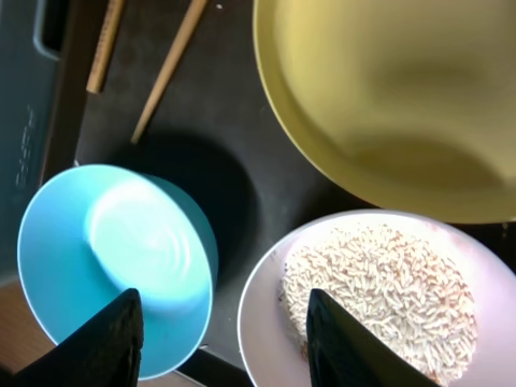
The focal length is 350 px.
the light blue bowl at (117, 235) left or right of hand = Left.
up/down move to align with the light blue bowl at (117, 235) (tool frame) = Down: 5.2 cm.
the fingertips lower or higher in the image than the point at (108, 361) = Higher.
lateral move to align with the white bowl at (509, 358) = Right: 12.1 cm.
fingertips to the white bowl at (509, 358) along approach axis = 3.2 cm.
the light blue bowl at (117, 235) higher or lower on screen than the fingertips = Higher.
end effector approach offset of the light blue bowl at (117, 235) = 12.6 cm.
